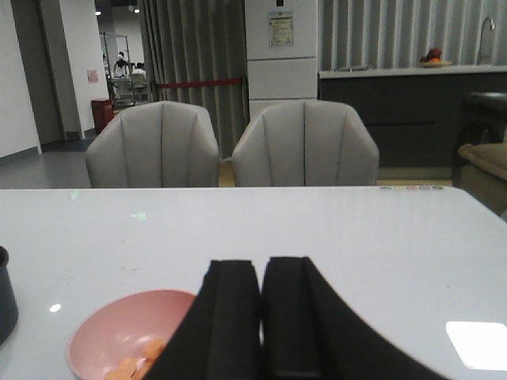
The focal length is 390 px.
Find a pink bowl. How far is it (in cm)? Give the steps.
Pixel: (115, 334)
Edges: (68, 364), (185, 293)
Apparent size = sqrt((185 - 68)**2 + (364 - 293)**2) = 137 px
Actual size ~ 13.0 cm
Distance from the camera = focal length * actual size / apparent size = 390 * 13.0 / 137 = 37.0 cm
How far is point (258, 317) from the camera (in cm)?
9.6
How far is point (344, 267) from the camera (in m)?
0.568
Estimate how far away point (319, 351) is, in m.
0.084
